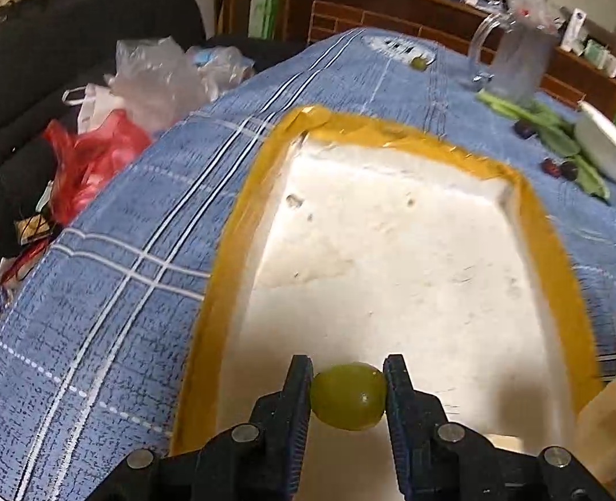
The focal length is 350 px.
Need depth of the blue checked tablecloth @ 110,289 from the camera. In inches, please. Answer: 6.6 inches
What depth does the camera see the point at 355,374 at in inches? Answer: 4.2 inches
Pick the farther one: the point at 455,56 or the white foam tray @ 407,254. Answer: The point at 455,56
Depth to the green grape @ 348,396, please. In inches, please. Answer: 4.0 inches
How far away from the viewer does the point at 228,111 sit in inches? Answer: 11.5 inches
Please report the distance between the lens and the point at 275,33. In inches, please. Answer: 46.8 inches
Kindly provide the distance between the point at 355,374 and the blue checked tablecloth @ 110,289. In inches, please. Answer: 5.4 inches
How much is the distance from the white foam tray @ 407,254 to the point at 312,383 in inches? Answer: 5.0 inches
